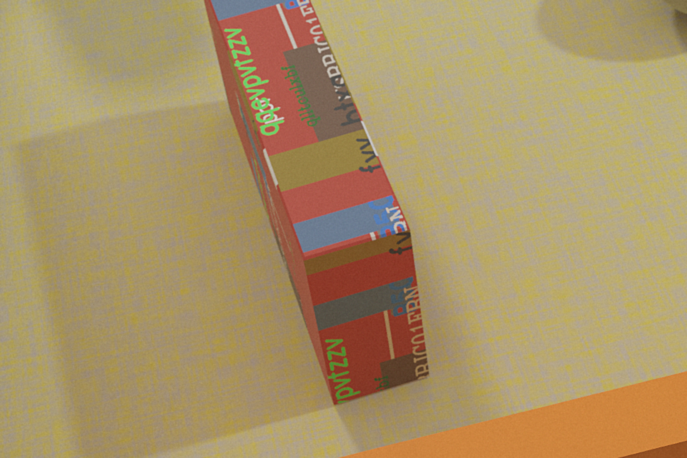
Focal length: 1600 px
Can you measure the box at (323,195) to pixel (560,64)? Give it in mm. Number only. -> 193
Would you say pixel (381,93) or the box at (323,195) is farther from the camera? -> pixel (381,93)
Give the depth of pixel (249,137) relative to the camera. Give it in mm. Number only. -> 625
Pixel (625,381) nearer to the lens than pixel (560,64)? -> yes
does pixel (299,18) sit further than 250 millimetres away from the lens -> yes
Camera distance of pixel (258,105)? Give it in mm. Number only. -> 583
